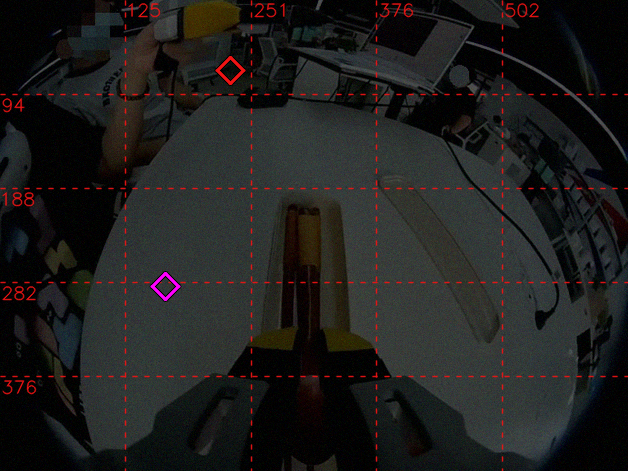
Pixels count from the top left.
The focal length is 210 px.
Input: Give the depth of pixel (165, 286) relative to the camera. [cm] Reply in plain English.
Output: The distance from the camera to pixel (165, 286) is 12.3 cm.
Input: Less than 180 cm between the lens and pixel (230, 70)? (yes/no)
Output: no
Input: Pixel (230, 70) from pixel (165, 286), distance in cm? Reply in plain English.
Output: The segment joining pixel (230, 70) and pixel (165, 286) has a length of 492.7 cm.
